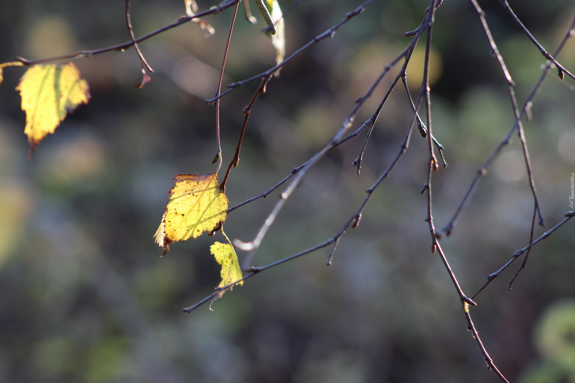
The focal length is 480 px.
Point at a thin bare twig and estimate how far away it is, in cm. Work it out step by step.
Pixel: (337, 236)
Endpoints: (187, 311), (418, 101)
Span in pixels = sqrt((418 - 187)^2 + (311 - 101)^2) = 312 px
True span: about 12.2 cm
Depth = focal length * true span / span in pixels = 480 * 12.2 / 312 = 18.8 cm
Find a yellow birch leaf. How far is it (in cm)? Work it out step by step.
Pixel: (49, 98)
Endpoints: (29, 155), (71, 62)
Span in pixels = sqrt((71 - 29)^2 + (155 - 62)^2) = 102 px
True span: about 4.4 cm
Depth = focal length * true span / span in pixels = 480 * 4.4 / 102 = 20.7 cm
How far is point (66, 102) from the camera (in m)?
0.210
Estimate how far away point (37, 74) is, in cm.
20.3
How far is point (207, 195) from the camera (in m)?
0.207
